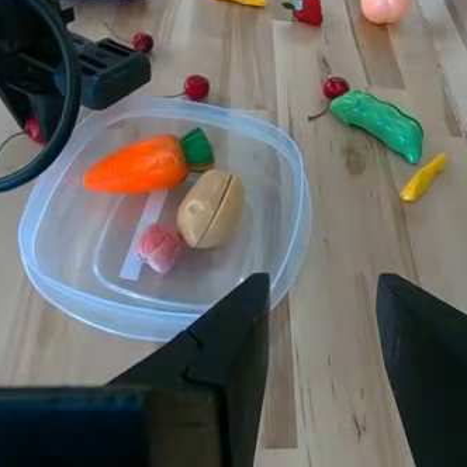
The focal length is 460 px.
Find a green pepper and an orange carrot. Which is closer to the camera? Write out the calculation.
Green pepper: at (363, 113), depth: about 38.8 cm
Orange carrot: at (151, 165), depth: about 30.5 cm
Compare the depths: 30.5 < 38.8
Closer: orange carrot
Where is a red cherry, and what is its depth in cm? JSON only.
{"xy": [141, 37], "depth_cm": 42.2}
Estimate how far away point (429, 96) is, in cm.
44.5
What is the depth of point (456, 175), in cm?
38.7
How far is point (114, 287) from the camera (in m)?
0.287
